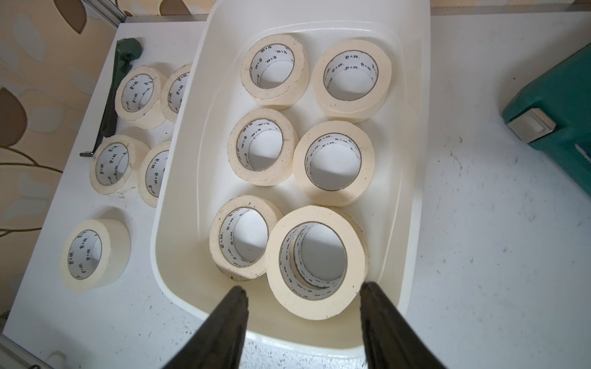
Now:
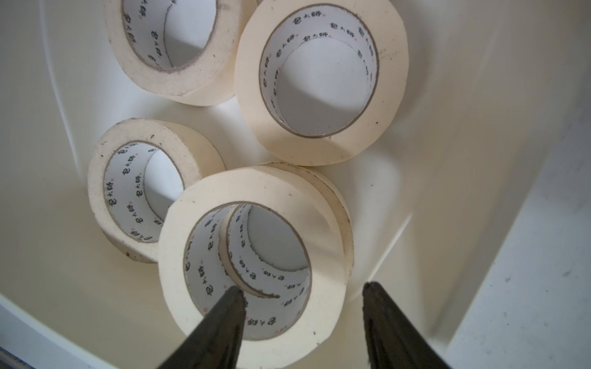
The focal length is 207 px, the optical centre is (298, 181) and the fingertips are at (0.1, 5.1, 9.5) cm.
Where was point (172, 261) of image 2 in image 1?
[273, 260]
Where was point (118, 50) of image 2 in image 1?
[233, 164]
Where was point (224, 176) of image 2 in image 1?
[296, 211]
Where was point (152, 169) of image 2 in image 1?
[239, 227]
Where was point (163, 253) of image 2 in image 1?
[268, 256]
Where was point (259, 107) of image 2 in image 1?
[306, 180]
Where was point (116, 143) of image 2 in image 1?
[228, 210]
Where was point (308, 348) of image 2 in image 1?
[351, 296]
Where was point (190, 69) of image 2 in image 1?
[270, 167]
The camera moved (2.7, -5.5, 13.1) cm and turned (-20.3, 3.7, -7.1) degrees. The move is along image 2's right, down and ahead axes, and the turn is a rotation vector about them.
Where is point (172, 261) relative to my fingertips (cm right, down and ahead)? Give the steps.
Same point in image 1: (273, 260)
Lens distortion: small
Without the rotation = (273, 260) rotated by (20.3, -3.7, 7.1) degrees = (257, 179)
Parallax in x = 257 − 172 = 85 px
Pixels from centre = 257 − 298 = -41 px
Depth = (focal length × move right − pixels from centre × move ahead) ÷ parallax = (207 × 2.7 − (-41) × 13.1) ÷ 85 = (558.9 − (-537.1)) ÷ 85 = 1096 ÷ 85 = 12.9 cm
Right of the camera ≈ -7.8 cm
Down from the camera ≈ 4.7 cm
Offset = (right, down, depth) − fingertips = (-7.8, 4.7, 12.9) − (0.1, 5.1, 9.5) = (-7.9, -0.4, 3.4) cm
Between the fingers? no
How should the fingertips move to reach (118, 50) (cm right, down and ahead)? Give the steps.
Same point in image 1: (233, 164)
Lens distortion: small
Without the rotation = (233, 164) rotated by (20.3, -3.7, 7.1) degrees = (218, 73)
Parallax in x = 218 − 118 = 100 px
Pixels from centre = 218 − 298 = -80 px
Depth = (focal length × move right − pixels from centre × move ahead) ÷ parallax = (207 × 2.7 − (-80) × 13.1) ÷ 100 = (558.9 − (-1048)) ÷ 100 = 1606.9 ÷ 100 = 16.1 cm
Right of the camera ≈ -14.0 cm
Down from the camera ≈ -9.5 cm
Offset = (right, down, depth) − fingertips = (-14.0, -9.5, 16.1) − (0.1, 5.1, 9.5) = (-14.1, -14.6, 6.6) cm
Between the fingers? no
